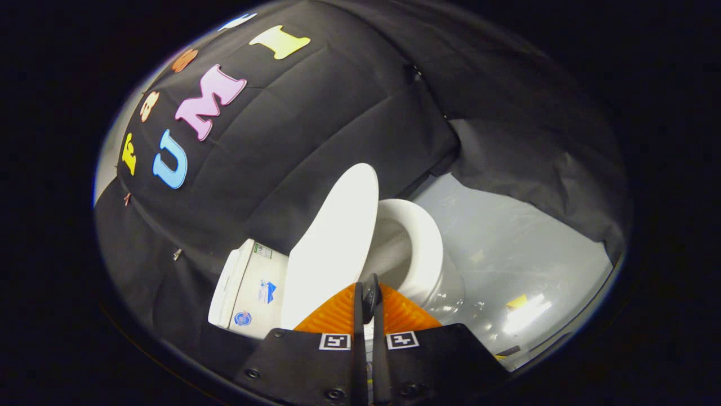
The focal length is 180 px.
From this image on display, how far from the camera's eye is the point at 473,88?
44.1 cm

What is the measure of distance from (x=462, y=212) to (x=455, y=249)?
0.697ft

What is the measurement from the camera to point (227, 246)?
3.240 feet

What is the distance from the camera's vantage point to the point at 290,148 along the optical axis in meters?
0.736

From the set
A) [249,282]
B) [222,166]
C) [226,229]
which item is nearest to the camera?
[249,282]

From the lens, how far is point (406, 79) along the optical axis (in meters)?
0.640

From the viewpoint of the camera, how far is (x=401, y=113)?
2.473 ft

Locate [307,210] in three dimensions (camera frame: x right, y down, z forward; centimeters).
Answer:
(-32.4, 2.7, 98.1)

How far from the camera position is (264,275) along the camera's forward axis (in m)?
0.476

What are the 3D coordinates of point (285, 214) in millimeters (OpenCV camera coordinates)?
(-457, 57, 960)

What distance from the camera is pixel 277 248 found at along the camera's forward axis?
1.119 m

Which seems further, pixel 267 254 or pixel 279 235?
pixel 279 235

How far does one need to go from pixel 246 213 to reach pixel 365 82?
100.5 centimetres

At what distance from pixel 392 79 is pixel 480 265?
975mm

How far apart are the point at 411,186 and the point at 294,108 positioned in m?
0.821

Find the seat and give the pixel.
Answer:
(425, 248)

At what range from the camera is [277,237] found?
3.467 feet

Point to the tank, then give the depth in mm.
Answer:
(253, 287), 408 mm

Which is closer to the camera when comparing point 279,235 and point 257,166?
point 257,166
